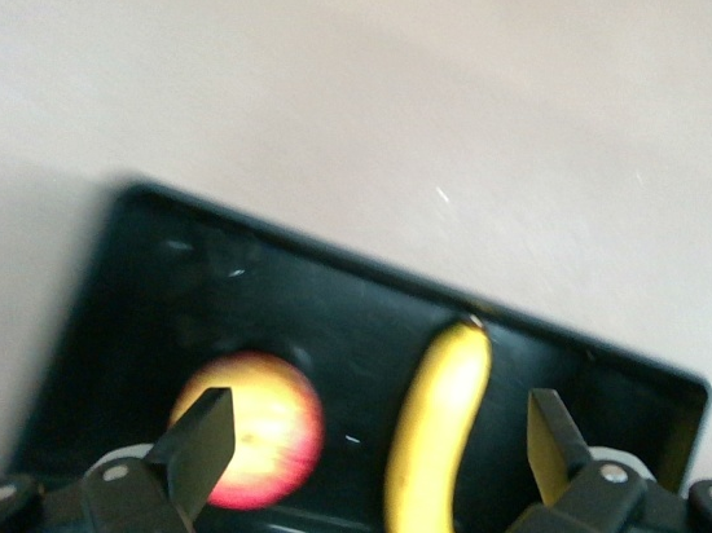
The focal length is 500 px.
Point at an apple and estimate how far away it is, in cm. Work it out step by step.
Pixel: (277, 410)
Edges: (220, 359), (285, 496)
Size in pixels = sqrt((285 - 220)^2 + (496 - 359)^2) = 152 px
Physical size ≈ 7.9 cm
Depth = focal length * physical size / size in pixels = 500 * 7.9 / 152 = 26.0 cm
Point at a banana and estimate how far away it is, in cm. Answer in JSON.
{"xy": [444, 396], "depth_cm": 31.4}
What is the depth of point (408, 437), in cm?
31.5
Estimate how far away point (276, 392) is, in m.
0.25
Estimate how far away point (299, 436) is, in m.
0.26
